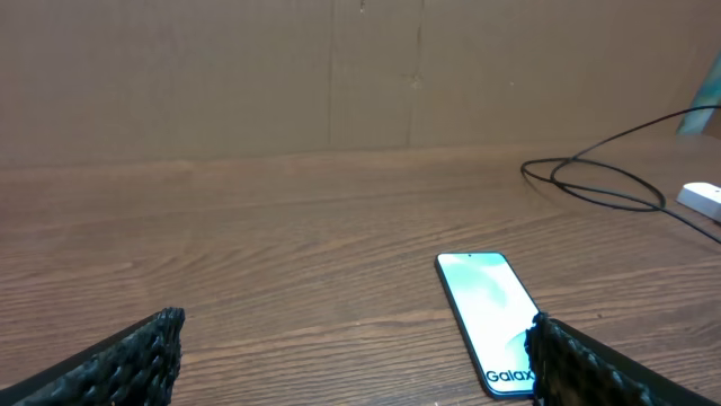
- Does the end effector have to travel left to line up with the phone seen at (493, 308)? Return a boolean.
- false
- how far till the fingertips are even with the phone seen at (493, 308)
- I'd say 18 centimeters.
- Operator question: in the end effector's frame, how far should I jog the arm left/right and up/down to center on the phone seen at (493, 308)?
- You'd move 12 centimeters right and 15 centimeters down.
